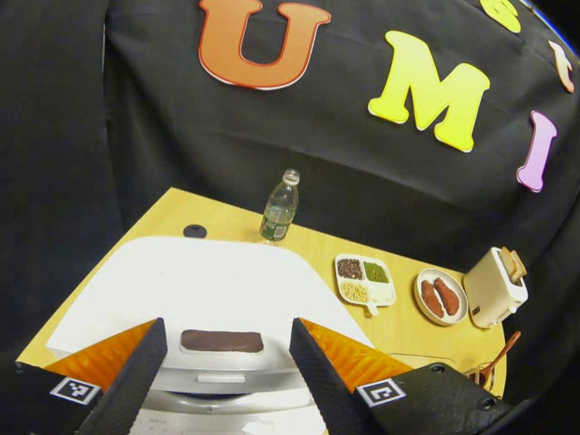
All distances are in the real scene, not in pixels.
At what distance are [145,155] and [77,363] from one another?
694 millimetres

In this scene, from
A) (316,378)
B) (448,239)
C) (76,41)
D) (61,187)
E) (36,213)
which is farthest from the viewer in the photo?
(448,239)

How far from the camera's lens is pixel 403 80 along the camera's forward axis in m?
0.515

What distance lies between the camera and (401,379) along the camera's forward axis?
77mm

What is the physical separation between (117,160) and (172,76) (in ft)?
1.063

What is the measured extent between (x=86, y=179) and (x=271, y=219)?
50.8 cm

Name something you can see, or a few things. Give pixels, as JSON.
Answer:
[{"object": "dark rectangular latch button", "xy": [221, 341]}]

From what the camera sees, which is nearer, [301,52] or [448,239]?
[301,52]

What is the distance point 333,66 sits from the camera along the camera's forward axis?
20.21 inches

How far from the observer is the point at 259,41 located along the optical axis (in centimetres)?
48.1

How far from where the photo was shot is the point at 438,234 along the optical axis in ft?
2.427

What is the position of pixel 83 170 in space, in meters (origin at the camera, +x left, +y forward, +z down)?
(0.522, 0.520, -0.142)

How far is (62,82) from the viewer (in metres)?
0.348

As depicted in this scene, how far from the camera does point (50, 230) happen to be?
469 mm

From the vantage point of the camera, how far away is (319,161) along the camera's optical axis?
0.641 meters

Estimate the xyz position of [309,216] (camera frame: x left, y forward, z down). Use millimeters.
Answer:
(-56, 736, -2)

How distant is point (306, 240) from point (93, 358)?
1.824 feet

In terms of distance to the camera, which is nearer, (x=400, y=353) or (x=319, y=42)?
(x=400, y=353)
